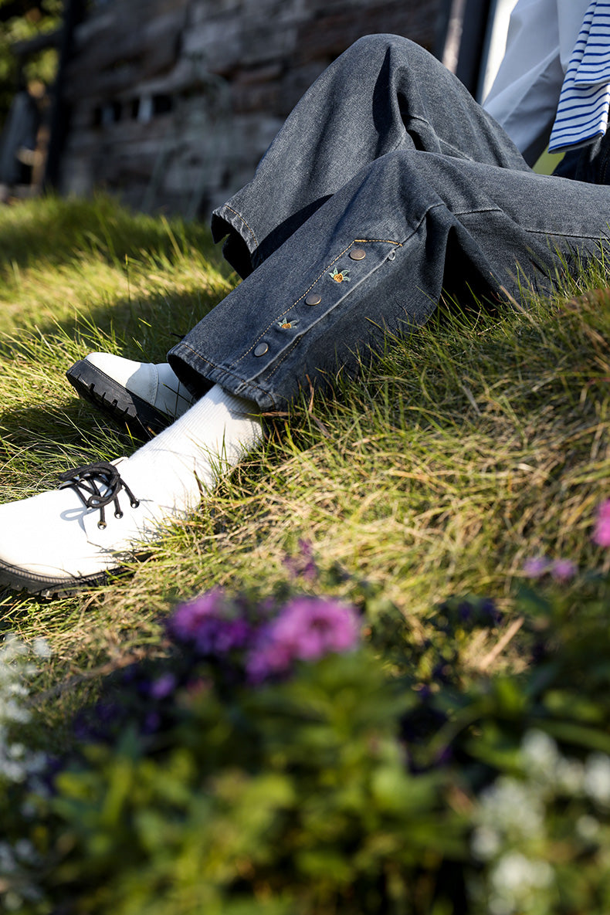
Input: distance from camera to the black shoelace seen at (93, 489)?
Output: 878 mm.
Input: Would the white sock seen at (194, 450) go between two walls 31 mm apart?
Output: No.
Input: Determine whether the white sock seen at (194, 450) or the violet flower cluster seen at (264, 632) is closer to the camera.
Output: The violet flower cluster.
